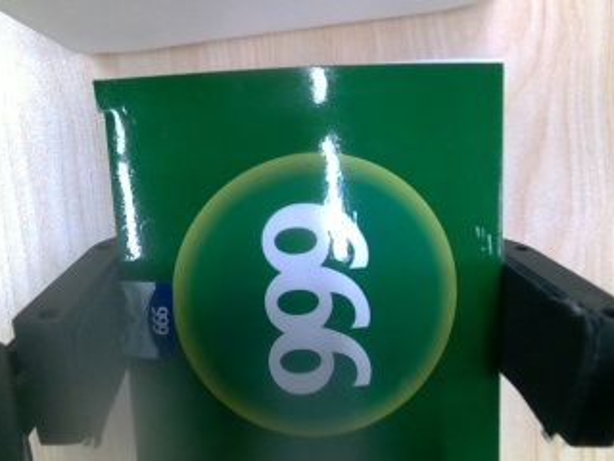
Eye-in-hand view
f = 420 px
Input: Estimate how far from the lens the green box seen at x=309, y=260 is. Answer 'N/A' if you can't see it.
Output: 0.078 metres
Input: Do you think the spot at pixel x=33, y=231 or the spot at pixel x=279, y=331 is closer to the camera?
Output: the spot at pixel x=279, y=331
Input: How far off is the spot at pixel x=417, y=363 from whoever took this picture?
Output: 0.083 metres
